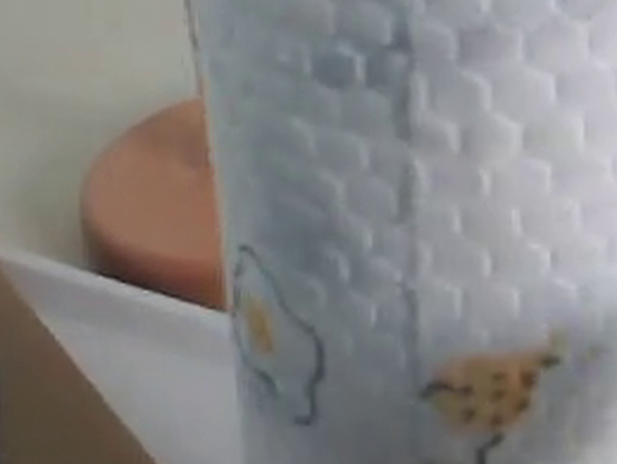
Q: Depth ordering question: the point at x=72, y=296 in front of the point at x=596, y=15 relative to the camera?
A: no
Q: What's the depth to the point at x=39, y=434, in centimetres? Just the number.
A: 32.6
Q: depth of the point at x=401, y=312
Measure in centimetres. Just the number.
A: 14.0
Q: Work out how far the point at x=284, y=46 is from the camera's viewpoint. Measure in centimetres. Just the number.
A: 12.9
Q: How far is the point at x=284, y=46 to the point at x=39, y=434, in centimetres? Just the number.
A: 22.1
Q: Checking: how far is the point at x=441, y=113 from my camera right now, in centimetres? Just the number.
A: 12.4
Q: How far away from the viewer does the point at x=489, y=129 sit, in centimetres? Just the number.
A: 12.4
